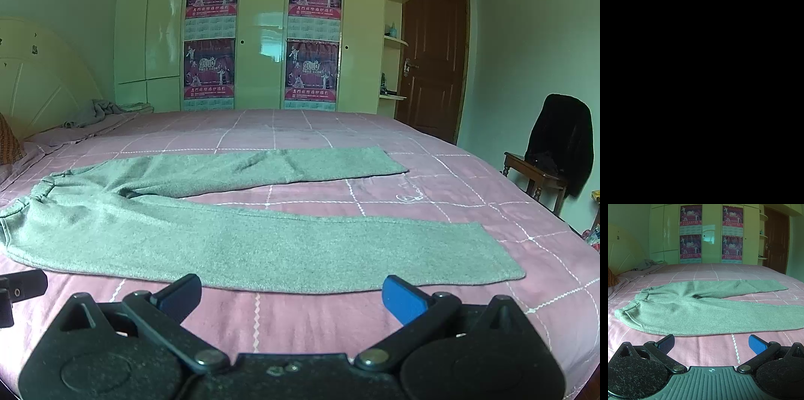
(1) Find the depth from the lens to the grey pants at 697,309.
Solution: That's 0.358 m.
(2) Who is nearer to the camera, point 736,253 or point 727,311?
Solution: It looks like point 727,311 is nearer.
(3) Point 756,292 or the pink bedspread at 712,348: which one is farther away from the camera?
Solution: Farther: point 756,292
